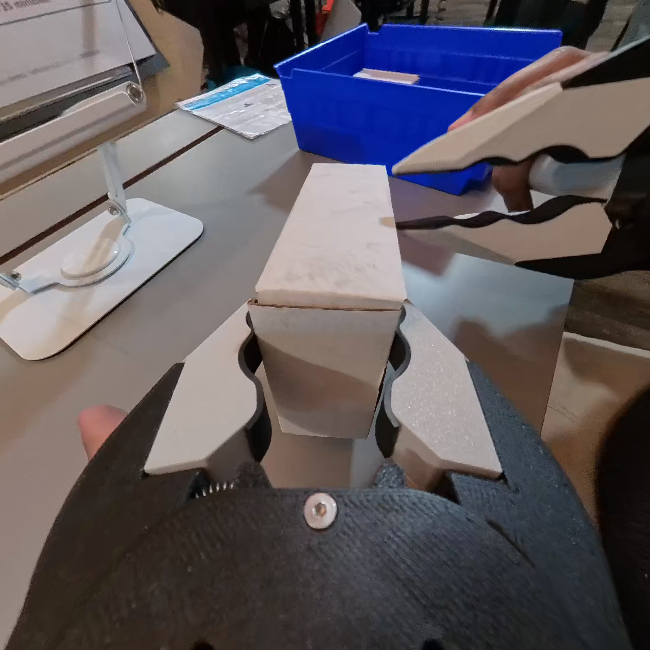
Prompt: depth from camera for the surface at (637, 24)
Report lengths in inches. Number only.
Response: 48.7

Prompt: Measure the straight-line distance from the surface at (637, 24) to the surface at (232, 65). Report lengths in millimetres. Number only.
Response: 2591

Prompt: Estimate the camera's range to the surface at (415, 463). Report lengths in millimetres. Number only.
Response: 67

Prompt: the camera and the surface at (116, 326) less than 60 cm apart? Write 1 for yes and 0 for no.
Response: 1

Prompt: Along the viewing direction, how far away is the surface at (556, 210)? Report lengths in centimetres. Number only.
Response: 12.8

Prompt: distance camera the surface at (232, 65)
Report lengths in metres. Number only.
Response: 2.312

